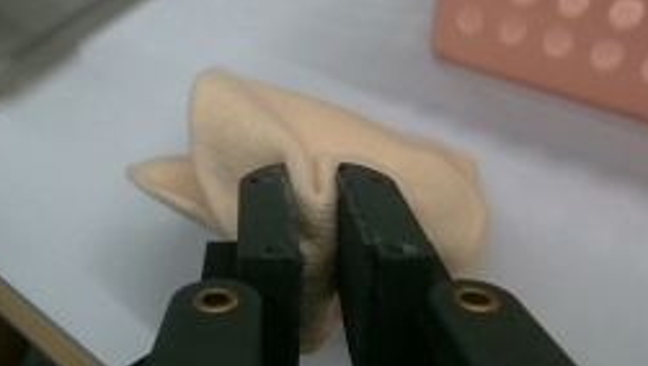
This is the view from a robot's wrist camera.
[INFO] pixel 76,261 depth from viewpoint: 16 cm
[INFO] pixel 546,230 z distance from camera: 17 cm
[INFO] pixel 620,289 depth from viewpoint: 16 cm
